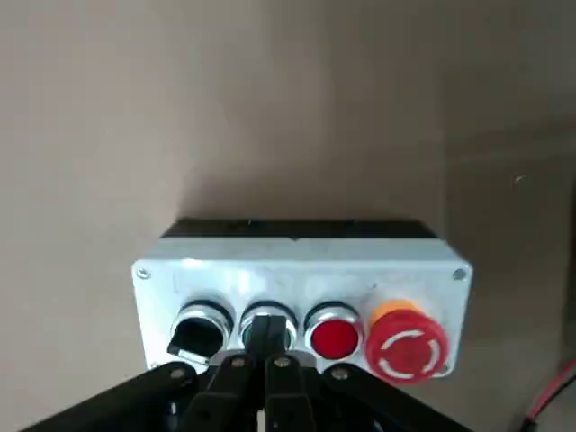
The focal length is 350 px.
[request] checking depth order, the spot at (x=82, y=350) or the light-grey control box at (x=301, y=265) nearer the camera?
A) the light-grey control box at (x=301, y=265)
B) the spot at (x=82, y=350)
[reply] A
[request] checking depth order, the spot at (x=381, y=222) or the spot at (x=414, y=282) nearer the camera?
A) the spot at (x=381, y=222)
B) the spot at (x=414, y=282)
[reply] B
[request] checking depth order, the spot at (x=175, y=37) or the spot at (x=29, y=238) nearer the camera?
A) the spot at (x=175, y=37)
B) the spot at (x=29, y=238)
[reply] A
[request] checking depth order, the spot at (x=419, y=80) or the spot at (x=57, y=310) nearer the camera?
A) the spot at (x=419, y=80)
B) the spot at (x=57, y=310)
[reply] A
[request] how far apart the spot at (x=82, y=350) and the light-grey control box at (x=301, y=265)
A) 37.8 centimetres
B) 69.0 centimetres
C) 20.7 centimetres
D) 11.3 centimetres
[reply] C
